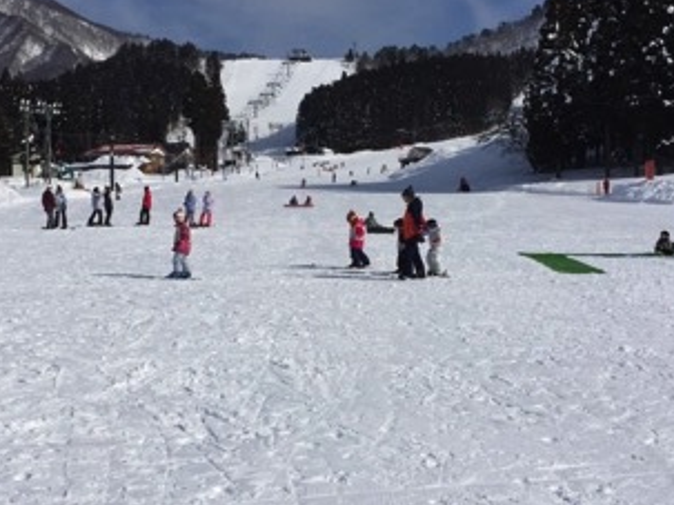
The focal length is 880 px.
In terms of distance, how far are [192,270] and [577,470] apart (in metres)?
12.5

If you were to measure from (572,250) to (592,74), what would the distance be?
3835 centimetres

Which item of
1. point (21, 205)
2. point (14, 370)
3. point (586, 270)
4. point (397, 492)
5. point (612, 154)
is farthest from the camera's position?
point (612, 154)

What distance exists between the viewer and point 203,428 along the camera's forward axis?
687cm

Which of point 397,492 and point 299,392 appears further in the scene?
point 299,392

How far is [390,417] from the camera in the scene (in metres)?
7.23

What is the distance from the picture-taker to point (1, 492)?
541 centimetres

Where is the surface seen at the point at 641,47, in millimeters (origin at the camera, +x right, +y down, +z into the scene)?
(17381, -11665, 51633)

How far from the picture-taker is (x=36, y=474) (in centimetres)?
576

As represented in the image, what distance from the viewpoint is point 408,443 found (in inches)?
256

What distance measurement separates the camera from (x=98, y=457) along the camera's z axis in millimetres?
6163

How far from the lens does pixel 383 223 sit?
2989cm

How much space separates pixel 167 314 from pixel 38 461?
6167mm

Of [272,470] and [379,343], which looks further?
[379,343]

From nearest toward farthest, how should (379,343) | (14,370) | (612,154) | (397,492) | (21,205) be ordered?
(397,492)
(14,370)
(379,343)
(21,205)
(612,154)

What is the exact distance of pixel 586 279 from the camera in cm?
1600

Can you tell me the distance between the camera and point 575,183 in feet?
158

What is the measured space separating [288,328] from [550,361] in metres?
3.46

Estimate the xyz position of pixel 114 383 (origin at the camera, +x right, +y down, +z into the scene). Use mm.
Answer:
(-2113, 1249, 8250)

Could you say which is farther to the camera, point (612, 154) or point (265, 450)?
point (612, 154)

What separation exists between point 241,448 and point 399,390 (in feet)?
7.13

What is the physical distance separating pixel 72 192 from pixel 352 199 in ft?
72.8

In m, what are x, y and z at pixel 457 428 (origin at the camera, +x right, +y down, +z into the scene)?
(0.93, 1.37, 6.89)
